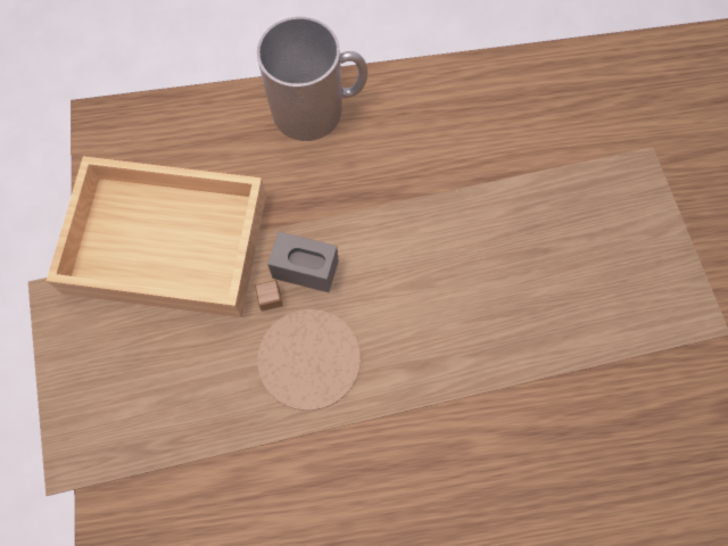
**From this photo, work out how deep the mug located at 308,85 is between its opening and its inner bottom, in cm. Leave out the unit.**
10.4

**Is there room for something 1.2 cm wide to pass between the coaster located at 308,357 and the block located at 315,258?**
Yes.

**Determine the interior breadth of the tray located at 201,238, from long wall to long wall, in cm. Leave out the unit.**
12.1

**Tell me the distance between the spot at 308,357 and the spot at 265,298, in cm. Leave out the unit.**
7.2

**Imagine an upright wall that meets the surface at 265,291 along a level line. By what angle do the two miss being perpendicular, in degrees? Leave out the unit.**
0

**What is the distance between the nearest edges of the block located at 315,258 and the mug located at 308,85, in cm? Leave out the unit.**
12.6

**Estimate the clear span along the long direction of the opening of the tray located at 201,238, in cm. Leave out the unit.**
17.0

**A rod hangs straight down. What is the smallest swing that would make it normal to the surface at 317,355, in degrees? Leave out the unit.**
0

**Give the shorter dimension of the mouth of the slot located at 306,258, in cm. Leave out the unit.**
1.8

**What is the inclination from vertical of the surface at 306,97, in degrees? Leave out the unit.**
0

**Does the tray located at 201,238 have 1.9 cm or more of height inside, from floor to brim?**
Yes.

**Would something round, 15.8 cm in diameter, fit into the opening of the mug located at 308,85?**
No.

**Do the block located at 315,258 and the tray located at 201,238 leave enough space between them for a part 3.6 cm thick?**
No.

